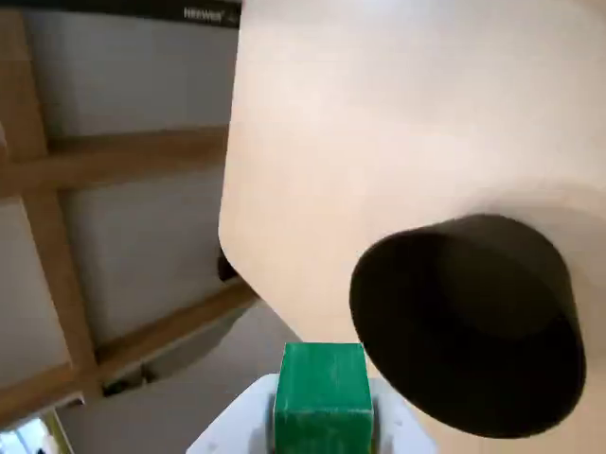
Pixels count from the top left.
Operator: Let me know the depth of point <528, 286>. Answer in a sentence.
Robot: Point <528, 286> is at a depth of 9.0 inches.
Operator: Does point <517, 117> or the pot at <469, 322> sit farther from the camera? Answer in a sentence.
Robot: Depth comparison of point <517, 117> and the pot at <469, 322>: the farther is the pot at <469, 322>.
Operator: Work out how far point <393, 207> is from the camera's viewpoint. Answer in a sentence.
Robot: Relative to the camera, point <393, 207> sits at a depth of 10.5 inches.
